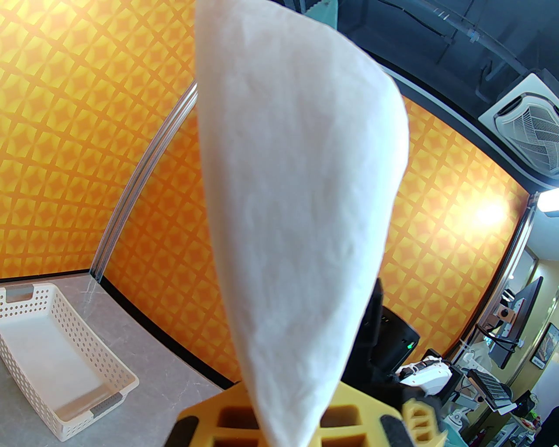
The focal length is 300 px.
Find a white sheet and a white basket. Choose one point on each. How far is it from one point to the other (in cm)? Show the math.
White sheet: pixel (303, 122), depth ≈ 4.6 cm
White basket: pixel (70, 377), depth ≈ 37.6 cm
Difference across the image ≈ 49.0 cm
Depth difference = 37.6 − 4.6 = 33.0 cm
Straight-line distance = √(difference across the image² + depth difference²) = √(49.0² + 33.0²) = 59.1 cm
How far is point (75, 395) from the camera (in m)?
0.35
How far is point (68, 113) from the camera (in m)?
0.43
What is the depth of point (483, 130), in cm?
176.1
